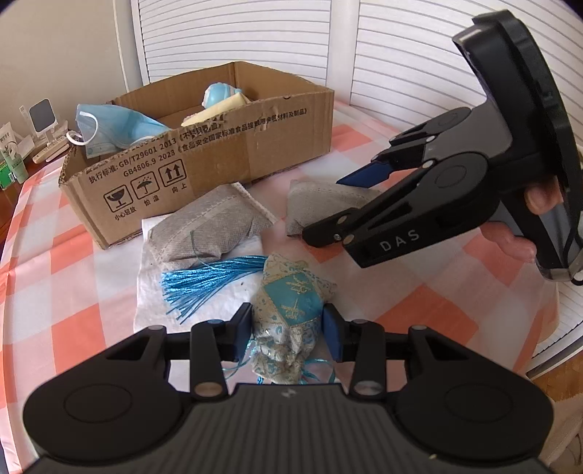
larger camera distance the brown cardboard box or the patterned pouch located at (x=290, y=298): the brown cardboard box
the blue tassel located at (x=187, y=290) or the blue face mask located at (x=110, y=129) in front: the blue tassel
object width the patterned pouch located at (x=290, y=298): 0.04 m
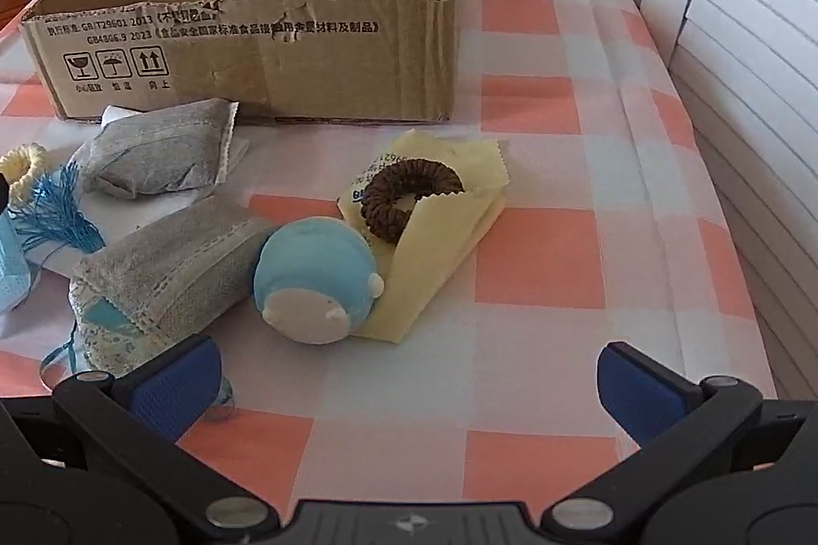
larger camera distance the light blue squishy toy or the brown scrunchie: the brown scrunchie
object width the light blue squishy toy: 0.05 m
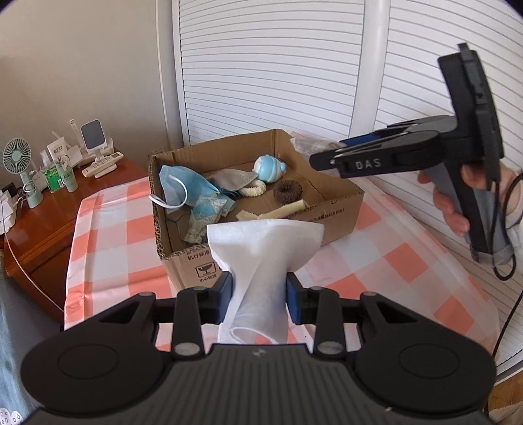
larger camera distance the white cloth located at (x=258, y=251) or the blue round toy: the blue round toy
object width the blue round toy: 0.05 m
